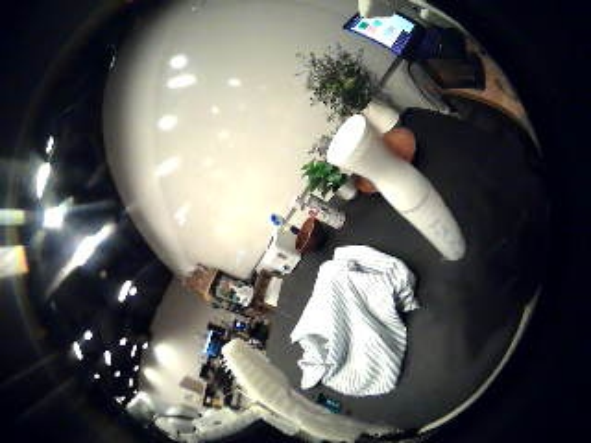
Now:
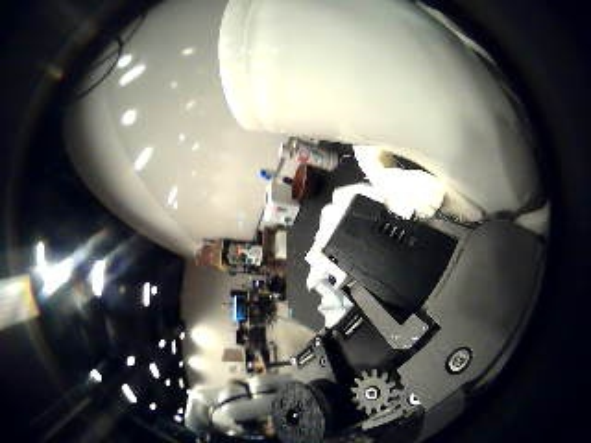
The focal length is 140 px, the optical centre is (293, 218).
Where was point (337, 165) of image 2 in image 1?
[342, 225]
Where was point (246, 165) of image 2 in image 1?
[259, 205]
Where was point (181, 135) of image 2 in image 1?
[208, 159]
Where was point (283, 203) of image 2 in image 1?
[285, 251]
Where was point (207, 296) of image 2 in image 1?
[183, 319]
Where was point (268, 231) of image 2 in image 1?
[264, 275]
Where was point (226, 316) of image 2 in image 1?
[196, 346]
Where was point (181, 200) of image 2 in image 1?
[189, 218]
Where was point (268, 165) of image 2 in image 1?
[280, 211]
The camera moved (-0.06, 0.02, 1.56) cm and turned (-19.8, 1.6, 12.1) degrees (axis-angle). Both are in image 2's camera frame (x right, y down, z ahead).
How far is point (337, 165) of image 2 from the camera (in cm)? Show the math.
Match in image 1: (342, 225)
Lens distortion: small
With the camera's turn undone = (342, 225) rotated by (19.8, -1.6, -12.1) degrees = (335, 165)
Parallax in x = 335 - 337 = -2 px, too small to triangulate
Estimated depth ~ 51.0 cm
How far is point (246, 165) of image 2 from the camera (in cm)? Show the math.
Match in image 1: (259, 205)
Lens distortion: small
With the camera's turn undone = (259, 205) rotated by (19.8, -1.6, -12.1) degrees = (244, 162)
Parallax in y = 162 - 165 = -3 px, too small to triangulate
Estimated depth ~ 94.6 cm
